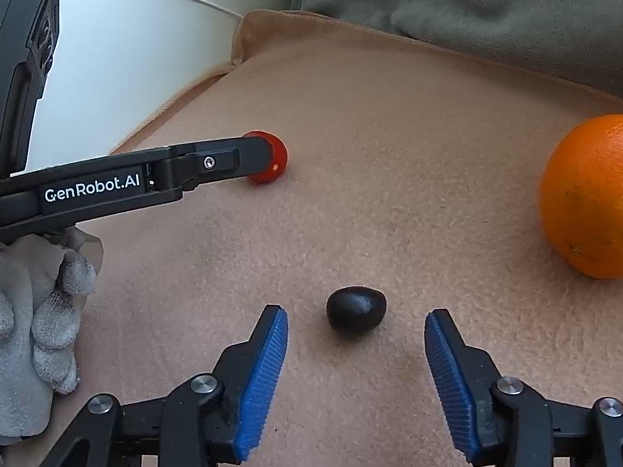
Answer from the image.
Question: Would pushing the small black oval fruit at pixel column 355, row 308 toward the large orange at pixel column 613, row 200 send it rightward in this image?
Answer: yes

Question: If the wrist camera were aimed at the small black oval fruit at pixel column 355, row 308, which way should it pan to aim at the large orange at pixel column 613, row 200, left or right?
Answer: right

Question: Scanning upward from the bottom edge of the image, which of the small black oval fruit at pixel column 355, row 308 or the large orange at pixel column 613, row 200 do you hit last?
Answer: the large orange

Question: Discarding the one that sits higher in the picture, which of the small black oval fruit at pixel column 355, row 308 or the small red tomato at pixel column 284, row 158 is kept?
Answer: the small black oval fruit

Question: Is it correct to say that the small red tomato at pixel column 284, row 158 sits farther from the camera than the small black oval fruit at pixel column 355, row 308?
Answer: yes

